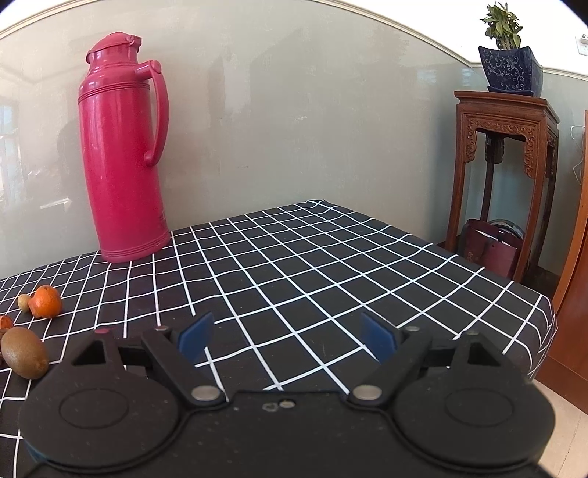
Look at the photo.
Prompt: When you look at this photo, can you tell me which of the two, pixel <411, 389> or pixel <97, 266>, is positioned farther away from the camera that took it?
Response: Pixel <97, 266> is more distant.

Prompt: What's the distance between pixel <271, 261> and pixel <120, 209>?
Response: Around 25.2 cm.

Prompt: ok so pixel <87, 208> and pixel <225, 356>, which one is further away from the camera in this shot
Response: Pixel <87, 208>, it's more distant.

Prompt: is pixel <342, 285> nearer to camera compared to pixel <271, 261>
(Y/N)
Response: Y

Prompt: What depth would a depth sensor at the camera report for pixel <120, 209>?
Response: Somewhere near 36.7 cm.

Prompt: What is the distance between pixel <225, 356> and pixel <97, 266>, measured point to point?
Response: Somewhere around 31.8 cm.

